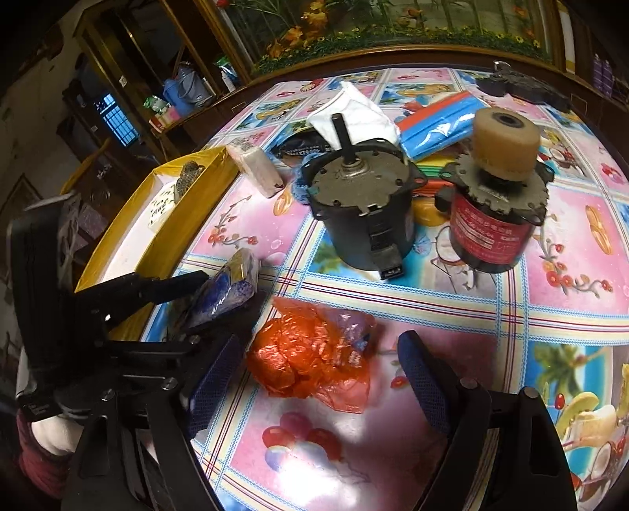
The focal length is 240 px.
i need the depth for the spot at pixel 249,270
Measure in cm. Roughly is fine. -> 14
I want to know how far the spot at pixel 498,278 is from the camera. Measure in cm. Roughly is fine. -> 11
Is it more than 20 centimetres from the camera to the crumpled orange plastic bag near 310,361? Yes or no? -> no
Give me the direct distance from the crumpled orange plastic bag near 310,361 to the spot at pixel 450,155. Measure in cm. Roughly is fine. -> 19
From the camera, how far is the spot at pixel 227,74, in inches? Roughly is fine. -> 42
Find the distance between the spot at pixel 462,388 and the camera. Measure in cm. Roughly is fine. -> 6
